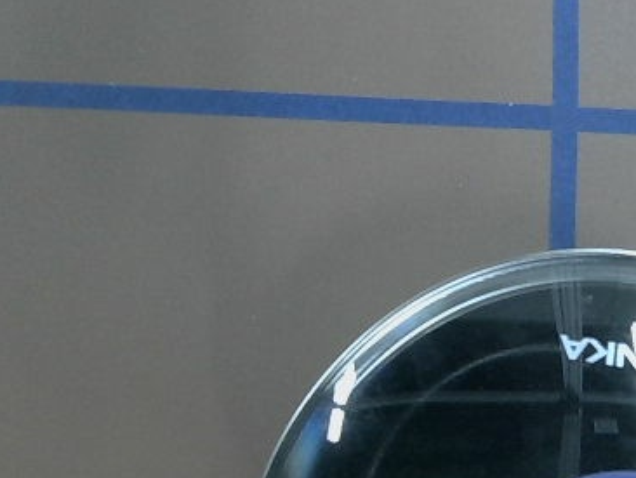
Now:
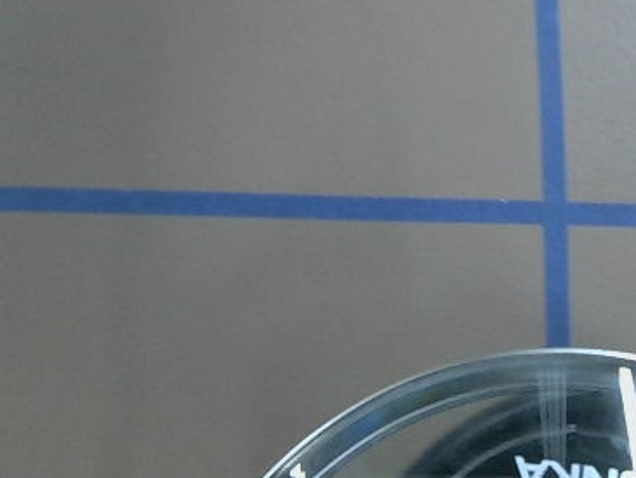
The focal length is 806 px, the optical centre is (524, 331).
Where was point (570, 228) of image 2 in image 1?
[580, 134]
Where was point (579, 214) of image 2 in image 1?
[591, 120]
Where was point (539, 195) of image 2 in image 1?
[549, 99]
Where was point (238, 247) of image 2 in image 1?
[232, 143]
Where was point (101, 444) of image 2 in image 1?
[84, 338]
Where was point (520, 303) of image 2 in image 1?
[523, 211]
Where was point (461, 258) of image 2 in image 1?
[462, 161]
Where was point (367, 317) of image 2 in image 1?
[361, 219]
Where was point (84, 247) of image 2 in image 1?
[76, 138]
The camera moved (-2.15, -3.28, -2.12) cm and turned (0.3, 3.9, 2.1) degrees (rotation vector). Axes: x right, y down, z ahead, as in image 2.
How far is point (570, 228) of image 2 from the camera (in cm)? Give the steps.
In image 1: (580, 134)
Lens distortion: small
With the camera's turn undone = (580, 134) rotated by (-0.3, -3.9, -2.1) degrees = (518, 138)
Disparity in y = 138 - 228 = -90 px
Pixels from centre = 138 - 331 = -193 px
Depth = (focal length × move down - pixels from centre × move ahead) / disparity = (806 × (-3.28) - (-193) × (-2.12)) / (-90) = (-2643.68 - 409.16) / (-90) = -3052.84 / (-90) = 33.9 cm
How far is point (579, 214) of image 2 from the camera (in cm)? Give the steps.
In image 1: (591, 120)
Lens distortion: small
With the camera's turn undone = (591, 120) rotated by (-0.3, -3.9, -2.1) degrees = (528, 124)
Disparity in y = 124 - 214 = -90 px
Pixels from centre = 124 - 331 = -207 px
Depth = (focal length × move down - pixels from centre × move ahead) / disparity = (806 × (-3.28) - (-207) × (-2.12)) / (-90) = (-2643.68 - 438.84) / (-90) = -3082.52 / (-90) = 34.3 cm
